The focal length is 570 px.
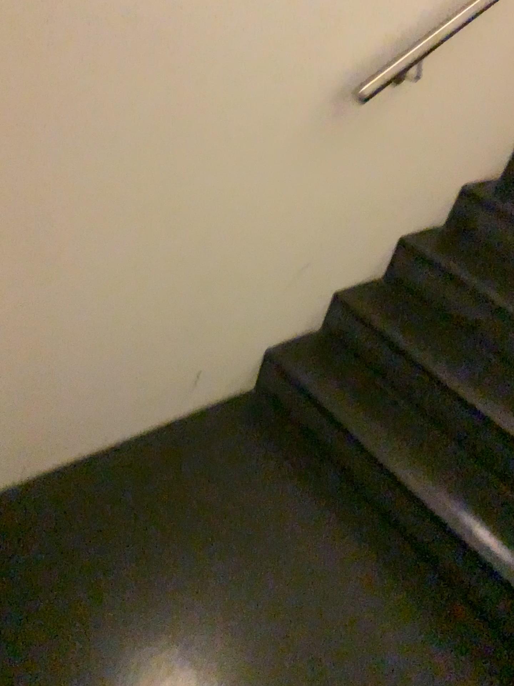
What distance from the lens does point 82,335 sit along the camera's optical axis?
4.38 feet

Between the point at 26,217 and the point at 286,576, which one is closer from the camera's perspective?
the point at 26,217

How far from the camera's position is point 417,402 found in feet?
5.82

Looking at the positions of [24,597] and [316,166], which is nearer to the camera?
[24,597]

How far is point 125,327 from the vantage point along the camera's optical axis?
1.41m

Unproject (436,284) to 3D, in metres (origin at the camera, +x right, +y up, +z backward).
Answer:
(0.63, 0.18, -1.98)

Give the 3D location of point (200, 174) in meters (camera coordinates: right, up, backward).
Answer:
(-0.12, 0.36, -1.26)

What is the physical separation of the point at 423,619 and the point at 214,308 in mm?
970

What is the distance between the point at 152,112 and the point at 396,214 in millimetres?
1050

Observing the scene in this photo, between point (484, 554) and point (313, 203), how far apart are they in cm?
102

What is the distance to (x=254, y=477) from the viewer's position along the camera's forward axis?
1.66m

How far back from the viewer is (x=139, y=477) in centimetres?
157

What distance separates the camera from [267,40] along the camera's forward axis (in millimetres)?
1146

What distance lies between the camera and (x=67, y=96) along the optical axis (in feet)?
3.16

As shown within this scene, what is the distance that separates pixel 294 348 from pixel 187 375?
0.42 m

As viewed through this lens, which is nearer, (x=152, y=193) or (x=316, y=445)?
(x=152, y=193)

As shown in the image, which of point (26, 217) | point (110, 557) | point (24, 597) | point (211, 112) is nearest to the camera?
point (26, 217)

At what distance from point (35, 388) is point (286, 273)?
0.78 metres

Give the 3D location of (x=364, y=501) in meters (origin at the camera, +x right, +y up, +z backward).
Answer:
(0.32, -0.49, -1.67)

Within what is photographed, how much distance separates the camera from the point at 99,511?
146 cm

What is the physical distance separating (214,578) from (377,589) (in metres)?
0.43

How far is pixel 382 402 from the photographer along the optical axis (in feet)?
5.81

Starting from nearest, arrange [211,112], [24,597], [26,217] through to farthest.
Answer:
[26,217] → [211,112] → [24,597]
